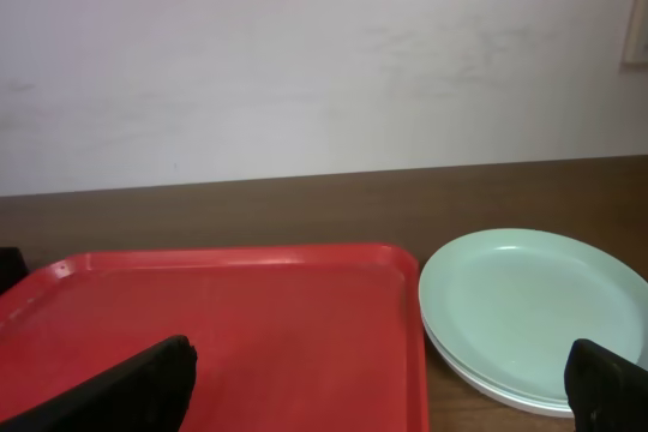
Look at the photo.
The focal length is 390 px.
| distance, fingertips to the red tray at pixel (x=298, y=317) | 27cm |
| required lateral move for the white plate at pixel (x=523, y=292) | Right |
